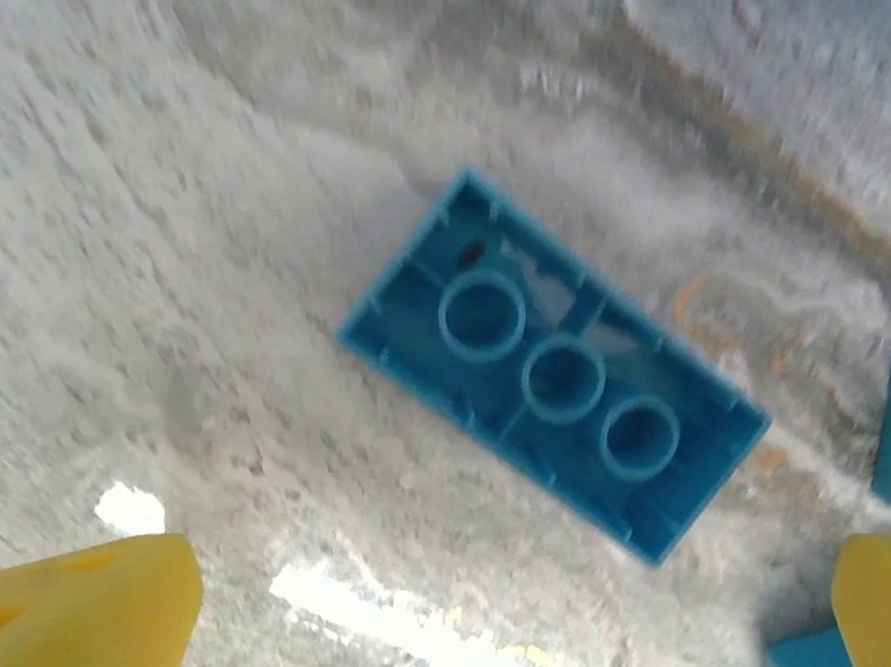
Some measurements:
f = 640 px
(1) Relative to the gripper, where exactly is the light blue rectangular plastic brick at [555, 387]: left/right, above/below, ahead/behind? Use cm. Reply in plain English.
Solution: Travel 0.7 centimetres to the right, 1.7 centimetres up and 2.4 centimetres forward.
